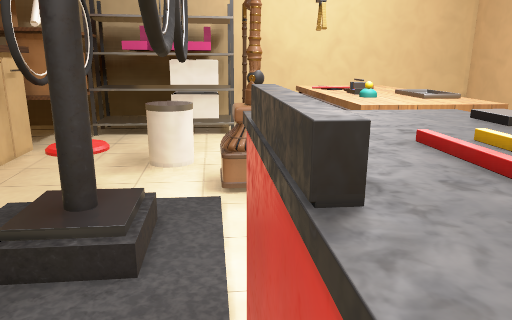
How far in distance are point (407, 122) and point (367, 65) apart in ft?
21.16

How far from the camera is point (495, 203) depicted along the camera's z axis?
0.39 m

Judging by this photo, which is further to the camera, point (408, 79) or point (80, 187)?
point (408, 79)

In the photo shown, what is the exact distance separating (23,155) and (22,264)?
3144 millimetres

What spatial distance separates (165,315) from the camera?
166.1 centimetres

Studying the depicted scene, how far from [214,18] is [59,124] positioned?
3.96m

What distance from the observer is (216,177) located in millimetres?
3724

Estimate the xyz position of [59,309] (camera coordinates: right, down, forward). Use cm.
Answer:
(-85.2, 64.8, 169.6)

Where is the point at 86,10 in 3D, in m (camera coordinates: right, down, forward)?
(-1.631, -1.438, 3.764)

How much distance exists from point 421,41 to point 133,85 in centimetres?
502.8

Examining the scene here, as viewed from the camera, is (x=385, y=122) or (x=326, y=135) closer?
(x=326, y=135)

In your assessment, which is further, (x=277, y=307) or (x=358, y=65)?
(x=358, y=65)

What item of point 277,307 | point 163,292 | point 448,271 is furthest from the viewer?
point 163,292

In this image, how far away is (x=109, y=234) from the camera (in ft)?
6.42

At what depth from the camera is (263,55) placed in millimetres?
6696

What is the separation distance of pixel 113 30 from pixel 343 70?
12.894ft

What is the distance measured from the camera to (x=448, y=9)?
6.85 m

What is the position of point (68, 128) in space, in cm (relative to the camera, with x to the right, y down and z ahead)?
(-96.4, -16.2, 201.1)

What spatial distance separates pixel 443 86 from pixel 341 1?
8.098 feet

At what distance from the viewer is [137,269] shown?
6.381 feet

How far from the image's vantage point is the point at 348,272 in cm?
26.1

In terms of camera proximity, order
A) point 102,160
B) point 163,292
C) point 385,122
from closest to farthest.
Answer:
point 385,122, point 163,292, point 102,160

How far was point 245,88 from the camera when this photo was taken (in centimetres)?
349.6
